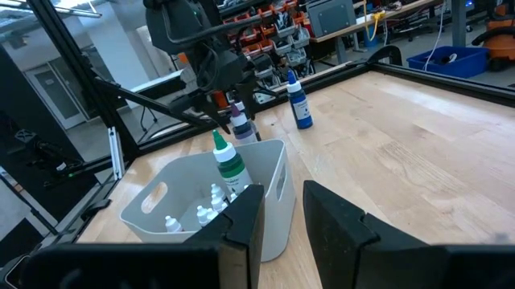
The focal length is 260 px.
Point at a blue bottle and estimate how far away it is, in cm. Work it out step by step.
Pixel: (302, 105)
Edges: (289, 72), (306, 128)
Span in the image = sqrt((306 - 289)^2 + (128 - 72)^2) = 59 px
True span ≈ 11.7 cm
Depth = focal length * true span / span in the image = 260 * 11.7 / 59 = 51.6 cm
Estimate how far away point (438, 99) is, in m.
0.452
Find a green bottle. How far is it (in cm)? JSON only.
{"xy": [229, 164], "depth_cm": 33.1}
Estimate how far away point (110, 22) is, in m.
3.959
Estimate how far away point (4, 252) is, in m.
1.822
